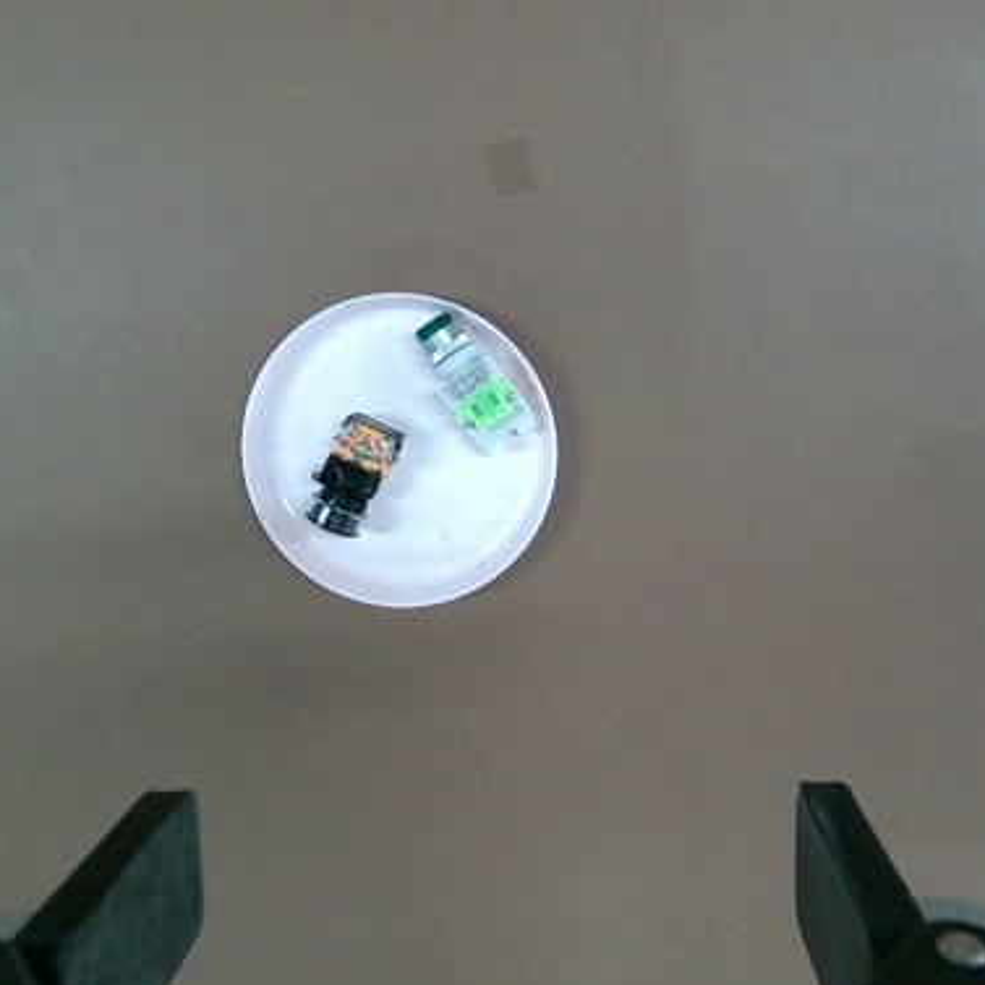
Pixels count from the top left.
Quick one: the plate located at <435, 552> narrower than 10 cm?
Answer:
no
Measured from the camera's view, what's the offset of the plate located at <435, 552> from the switch located at <351, 476> in left/right, up/down and forward/back?
Answer:
right 4.4 cm, down 4.7 cm, forward 3.1 cm
